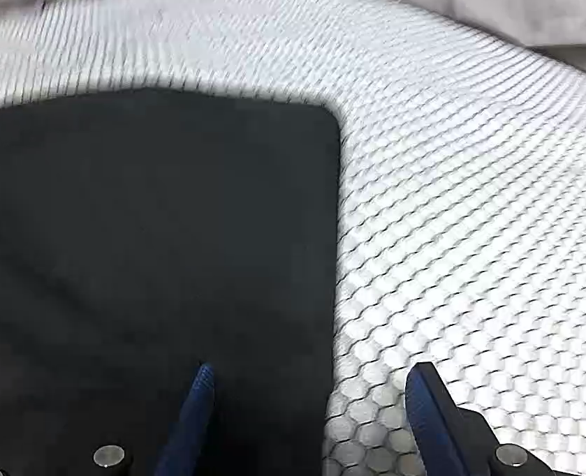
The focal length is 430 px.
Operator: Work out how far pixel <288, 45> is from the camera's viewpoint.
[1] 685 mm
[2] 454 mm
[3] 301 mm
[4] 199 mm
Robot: 3
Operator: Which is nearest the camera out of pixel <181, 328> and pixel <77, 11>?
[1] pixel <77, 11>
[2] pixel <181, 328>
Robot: 2
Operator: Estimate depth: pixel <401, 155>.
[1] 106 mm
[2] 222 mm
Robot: 2
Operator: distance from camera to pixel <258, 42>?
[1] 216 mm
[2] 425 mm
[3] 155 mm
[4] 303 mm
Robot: 4
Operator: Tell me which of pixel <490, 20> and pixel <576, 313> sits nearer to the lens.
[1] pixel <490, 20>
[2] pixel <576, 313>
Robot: 2
